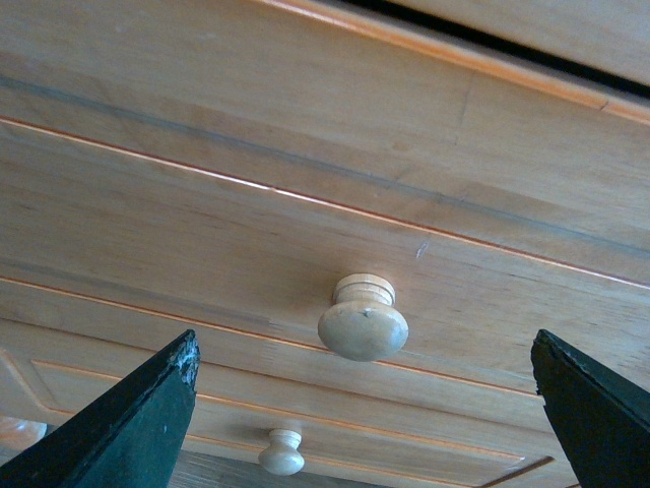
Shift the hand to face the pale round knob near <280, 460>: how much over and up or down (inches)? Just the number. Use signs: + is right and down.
-1.3, 5.6
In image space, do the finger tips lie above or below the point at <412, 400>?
above
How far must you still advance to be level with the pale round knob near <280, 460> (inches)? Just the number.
2.3
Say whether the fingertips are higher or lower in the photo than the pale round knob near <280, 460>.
higher
